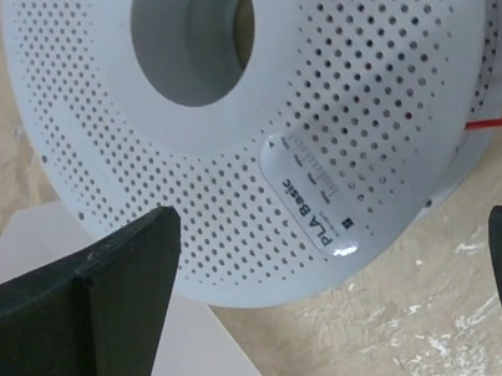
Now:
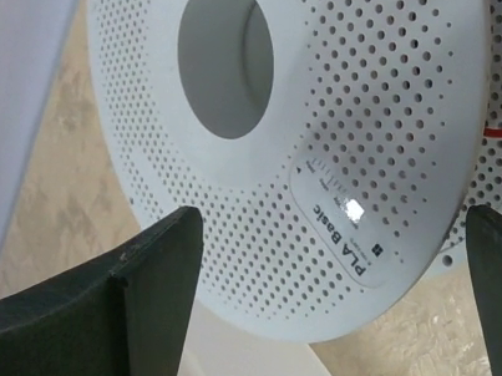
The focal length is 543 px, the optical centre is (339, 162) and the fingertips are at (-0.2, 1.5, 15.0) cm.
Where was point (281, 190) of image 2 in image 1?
[248, 162]
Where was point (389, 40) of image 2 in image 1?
[388, 37]
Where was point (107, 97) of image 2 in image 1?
[23, 43]
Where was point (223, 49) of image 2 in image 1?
[174, 9]
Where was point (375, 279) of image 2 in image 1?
[341, 250]
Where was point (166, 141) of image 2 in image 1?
[104, 100]
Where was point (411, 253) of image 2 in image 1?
[382, 228]
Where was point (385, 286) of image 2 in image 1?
[351, 257]
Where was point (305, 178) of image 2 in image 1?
[278, 153]
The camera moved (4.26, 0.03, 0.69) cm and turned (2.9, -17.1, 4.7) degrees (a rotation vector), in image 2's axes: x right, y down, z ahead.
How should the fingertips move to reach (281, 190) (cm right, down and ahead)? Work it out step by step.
Same point in image 1: (248, 162)
Lens distortion: small
Corrected for the turn = (248, 162) rotated by (-2.9, 17.1, -4.7) degrees = (413, 190)
Shift in x = 413 - 281 = 132 px
Pixels from centre = 413 - 339 = 74 px
Depth = (focal length × move right - pixels from centre × move ahead) / shift = (543 × 4.26 - 74 × 0.69) / 132 = (2313.18 - 51.06) / 132 = 2262.12 / 132 = 17.1 cm
Right of the camera = (x - centre x) × depth / focal length = (281 - 339) × 17.1 / 543 = -1.8 cm
Down from the camera = (y - centre y) × depth / focal length = (190 - 162) × 17.1 / 543 = 0.9 cm
Offset = (right, down, depth) - fingertips = (-1.8, 0.9, 17.1) - (-0.2, 1.5, 15.0) = (-1.6, -0.6, 2.1) cm
Between the fingers? no
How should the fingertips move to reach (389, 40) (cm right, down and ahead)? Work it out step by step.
Same point in image 1: (388, 37)
Lens distortion: small
Corrected for the turn = (388, 37) rotated by (-2.9, 17.1, -4.7) degrees = (549, 47)
Shift in x = 549 - 389 = 160 px
Pixels from centre = 549 - 339 = 210 px
Depth = (focal length × move right - pixels from centre × move ahead) / shift = (543 × 4.26 - 210 × 0.69) / 160 = (2313.18 - 144.9) / 160 = 2168.28 / 160 = 13.6 cm
Right of the camera = (x - centre x) × depth / focal length = (389 - 339) × 13.6 / 543 = 1.3 cm
Down from the camera = (y - centre y) × depth / focal length = (40 - 162) × 13.6 / 543 = -3.1 cm
Offset = (right, down, depth) - fingertips = (1.3, -3.1, 13.6) - (-0.2, 1.5, 15.0) = (1.5, -4.6, -1.4) cm
Between the fingers? no
